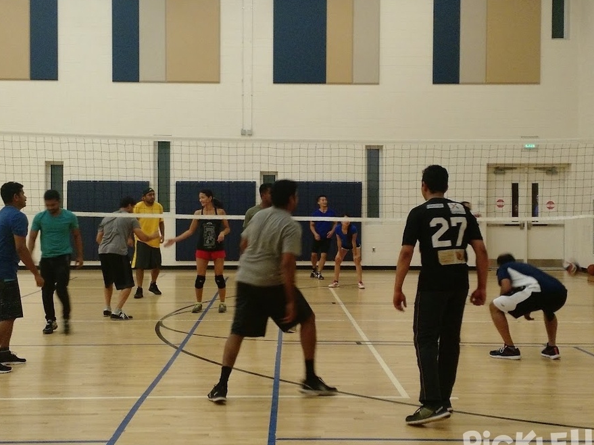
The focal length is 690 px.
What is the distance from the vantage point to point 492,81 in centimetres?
1708

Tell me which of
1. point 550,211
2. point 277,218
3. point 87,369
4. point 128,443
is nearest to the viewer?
point 128,443

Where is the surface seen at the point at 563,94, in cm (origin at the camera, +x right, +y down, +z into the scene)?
(664, -319, 1711)

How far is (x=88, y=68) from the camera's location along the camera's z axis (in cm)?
1701

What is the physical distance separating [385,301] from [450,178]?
5361mm

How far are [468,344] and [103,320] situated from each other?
16.1 feet

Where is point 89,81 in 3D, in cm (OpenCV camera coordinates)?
(-514, -350, 1704)

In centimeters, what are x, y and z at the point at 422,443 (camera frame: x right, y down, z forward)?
(80, 141, 438)

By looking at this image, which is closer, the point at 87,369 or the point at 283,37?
the point at 87,369

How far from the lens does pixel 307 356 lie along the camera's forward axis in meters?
5.57

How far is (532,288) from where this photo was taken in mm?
6696

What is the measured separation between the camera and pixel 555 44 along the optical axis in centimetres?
1709

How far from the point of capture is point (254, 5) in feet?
55.9

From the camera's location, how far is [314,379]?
18.4 feet

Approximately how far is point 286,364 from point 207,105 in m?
11.4

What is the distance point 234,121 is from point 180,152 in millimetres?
1581

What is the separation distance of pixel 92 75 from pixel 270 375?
41.9 feet

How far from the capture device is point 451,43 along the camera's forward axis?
17.1 m

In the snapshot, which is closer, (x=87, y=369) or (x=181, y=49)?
(x=87, y=369)

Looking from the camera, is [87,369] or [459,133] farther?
[459,133]

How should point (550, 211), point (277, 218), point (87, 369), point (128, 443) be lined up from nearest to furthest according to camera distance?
point (128, 443) < point (277, 218) < point (87, 369) < point (550, 211)

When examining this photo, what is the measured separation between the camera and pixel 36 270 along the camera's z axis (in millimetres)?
6571

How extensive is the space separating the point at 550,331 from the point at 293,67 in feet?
38.2
